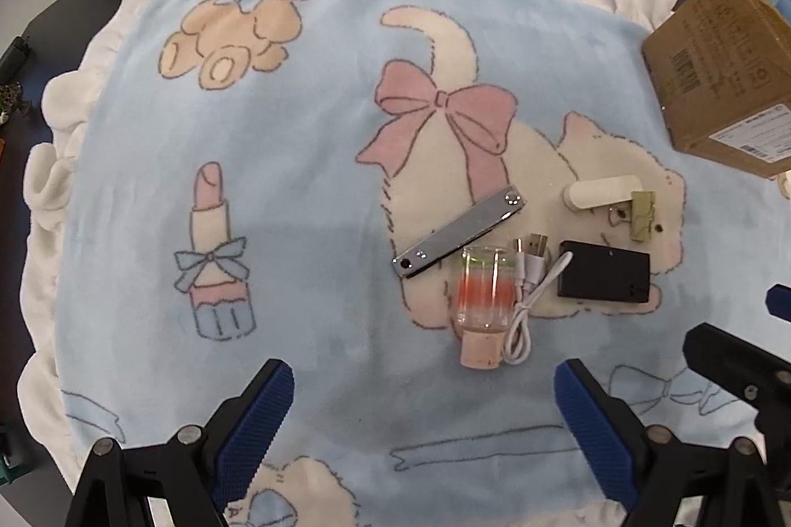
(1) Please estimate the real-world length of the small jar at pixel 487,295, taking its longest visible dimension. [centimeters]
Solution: 6.5 cm
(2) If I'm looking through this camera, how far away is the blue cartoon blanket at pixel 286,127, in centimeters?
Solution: 17.6 cm
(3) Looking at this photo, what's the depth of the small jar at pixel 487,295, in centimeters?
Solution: 17.6 cm
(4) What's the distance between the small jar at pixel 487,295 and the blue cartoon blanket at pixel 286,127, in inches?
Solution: 5.7 in
